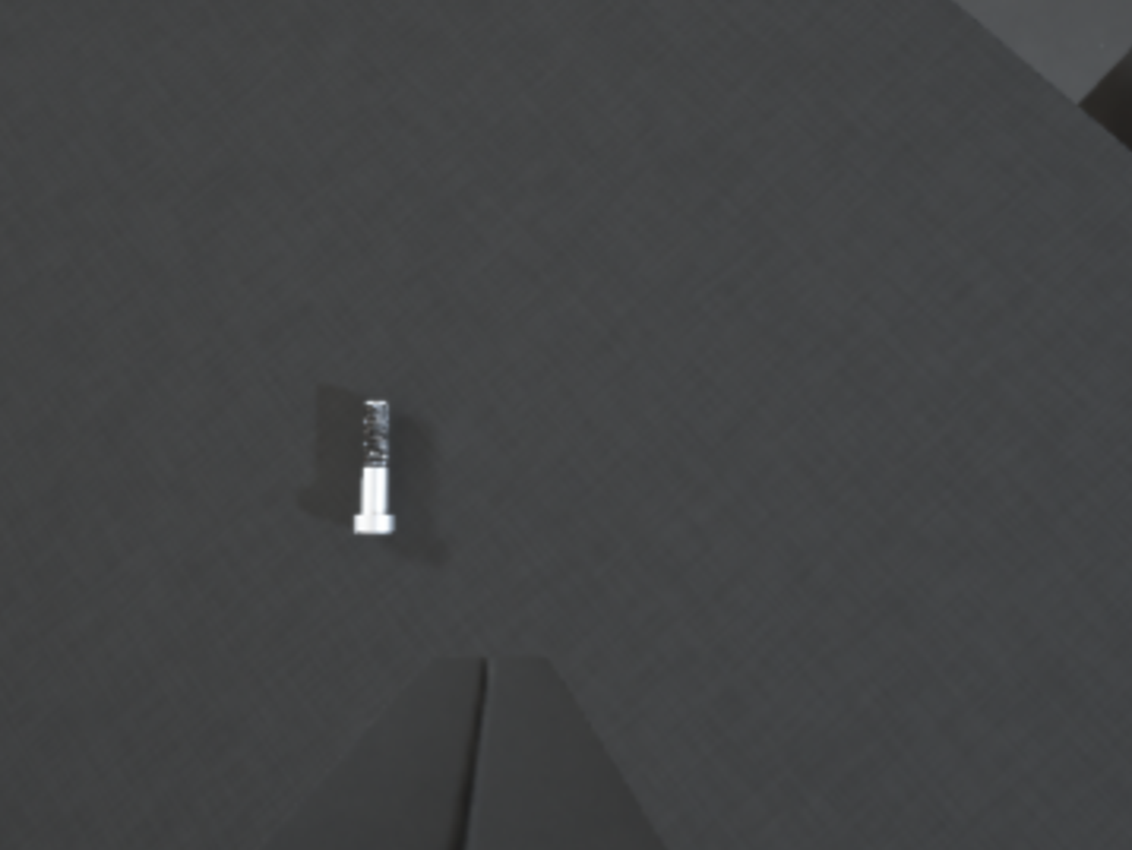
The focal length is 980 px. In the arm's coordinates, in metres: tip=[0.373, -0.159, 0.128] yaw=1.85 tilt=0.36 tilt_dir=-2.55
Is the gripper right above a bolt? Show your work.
Bolt: at (374, 475)
Spot straight below the gripper: (582, 598)
Offset right in the picture ≈ -0.048 m
Offset up in the picture ≈ 0.028 m
Picture right, in the arm's axes = (cos(yaw), sin(yaw)) = (cos(1.85), sin(1.85)) = (-0.276, 0.961)
Picture up, in the arm's axes = (-sin(yaw), cos(yaw)) = (-0.961, -0.276)
Move = offset right × picture right + offset up × picture up = -0.048 × (-0.276, 0.961) + 0.028 × (-0.961, -0.276) = (-0.014, -0.054) m
Goal = tip + move = (0.373, -0.159) + (-0.014, -0.054) = (0.359, -0.213) m
Length of the move = √((-0.014)² + (-0.054)²) = 0.056 m
Lined up (within 0.02 m)? 0.056 ≥ 0.02, so no
